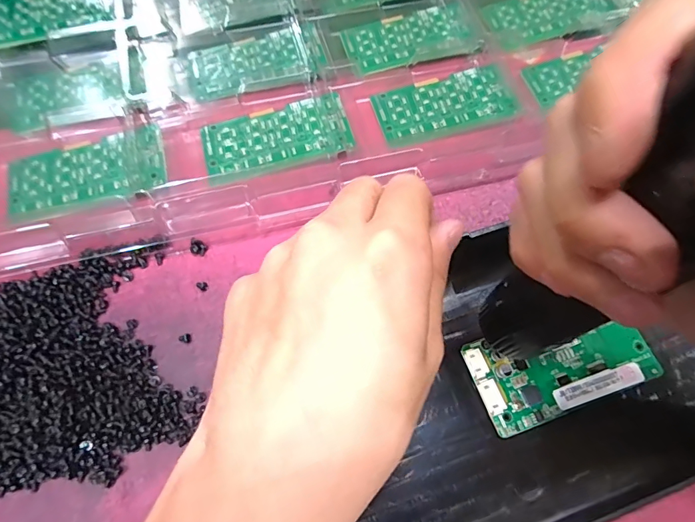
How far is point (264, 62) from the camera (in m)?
0.304
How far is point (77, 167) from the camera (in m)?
0.265
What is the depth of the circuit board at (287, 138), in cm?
28.3
